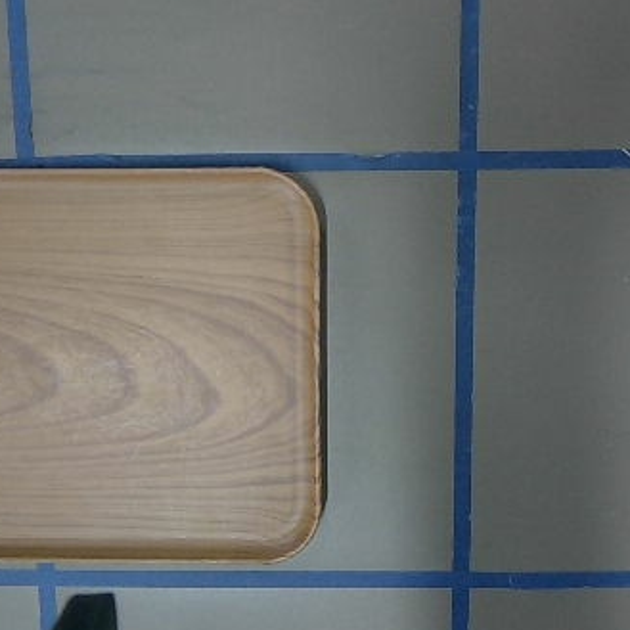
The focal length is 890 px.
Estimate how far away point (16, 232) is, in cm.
49.6
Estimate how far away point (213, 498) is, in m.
0.513
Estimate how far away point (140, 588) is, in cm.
52.3
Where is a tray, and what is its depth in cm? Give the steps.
Location: (33, 362)
Opposite edges: (40, 170), (42, 555)
Size in pixels = sqrt((42 - 40)^2 + (555 - 170)^2) = 385 px
Real size: about 22.3 cm
Depth = focal length * real size / size in pixels = 890 * 22.3 / 385 = 51.6 cm
